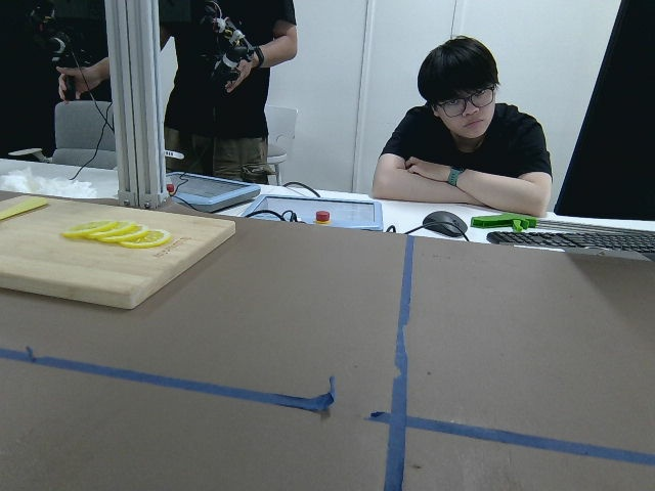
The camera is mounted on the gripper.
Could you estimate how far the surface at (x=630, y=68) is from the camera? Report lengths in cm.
61.4 centimetres or so.
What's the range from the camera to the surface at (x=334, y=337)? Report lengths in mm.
The depth is 399 millimetres.
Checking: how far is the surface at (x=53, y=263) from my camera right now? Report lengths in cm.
I'd say 46.2 centimetres.
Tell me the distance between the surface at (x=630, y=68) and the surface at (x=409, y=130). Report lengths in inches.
Roughly 30.2 inches.
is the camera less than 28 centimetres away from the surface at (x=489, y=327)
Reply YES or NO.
NO
